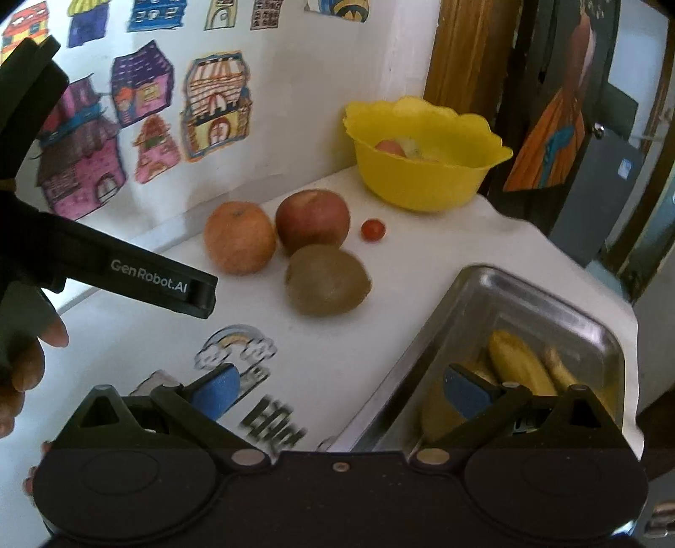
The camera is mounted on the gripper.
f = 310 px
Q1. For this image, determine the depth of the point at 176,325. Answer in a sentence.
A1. That's 22 cm.

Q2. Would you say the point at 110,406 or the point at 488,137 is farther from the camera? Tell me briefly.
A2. Looks like the point at 488,137.

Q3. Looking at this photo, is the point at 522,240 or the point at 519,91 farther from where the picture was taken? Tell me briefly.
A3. The point at 519,91, I'd say.

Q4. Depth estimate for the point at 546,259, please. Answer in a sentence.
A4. I'd say 36 cm.

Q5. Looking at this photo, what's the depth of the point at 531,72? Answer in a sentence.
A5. I'd estimate 47 cm.

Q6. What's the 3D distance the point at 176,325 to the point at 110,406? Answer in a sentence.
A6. The distance is about 17 cm.

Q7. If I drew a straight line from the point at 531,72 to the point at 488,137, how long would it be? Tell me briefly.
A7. Straight line: 35 cm.

